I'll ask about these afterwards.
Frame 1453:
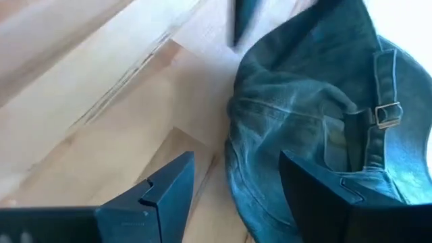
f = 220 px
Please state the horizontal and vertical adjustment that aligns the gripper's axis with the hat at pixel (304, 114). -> Right by 0.05 m, then up by 0.00 m
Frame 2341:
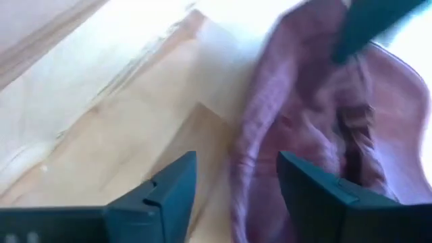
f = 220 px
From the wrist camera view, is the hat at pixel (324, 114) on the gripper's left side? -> No
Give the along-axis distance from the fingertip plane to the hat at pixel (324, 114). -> Around 0.07 m
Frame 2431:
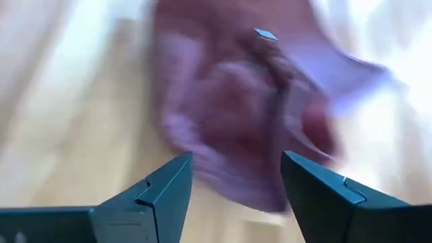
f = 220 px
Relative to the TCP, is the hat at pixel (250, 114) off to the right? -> Yes
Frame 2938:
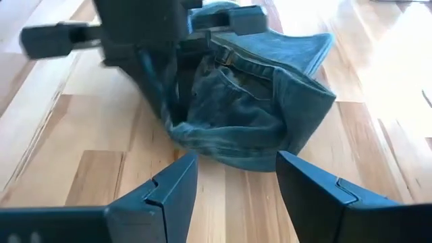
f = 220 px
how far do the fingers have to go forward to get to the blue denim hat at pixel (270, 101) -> Around 0.13 m
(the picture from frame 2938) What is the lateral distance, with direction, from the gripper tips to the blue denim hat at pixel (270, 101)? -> Right by 0.04 m
